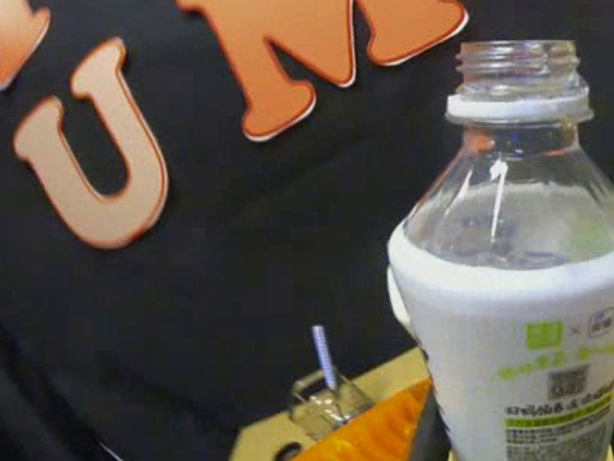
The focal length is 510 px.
Can you measure the straw at [322, 351] to the bottle at [525, 322]?
Options: 20.0 inches | 9.8 inches | 41.1 inches | 84.2 inches
=> 20.0 inches
Can you measure point [542, 249] to point [333, 375]?
Options: 89.2 inches | 20.0 inches | 188.2 inches | 42.3 inches
=> 20.0 inches
Can you measure point [574, 212] to point [517, 342]?
Options: 0.6 inches | 1.2 inches | 0.3 inches
=> 1.2 inches
Can you measure point [421, 68] to point [307, 228]?
Options: 11.5 inches | 5.7 inches
=> 11.5 inches
Need to know the nearer one: the bottle at [525, 322] or the straw at [322, 351].
Options: the straw | the bottle
=> the bottle
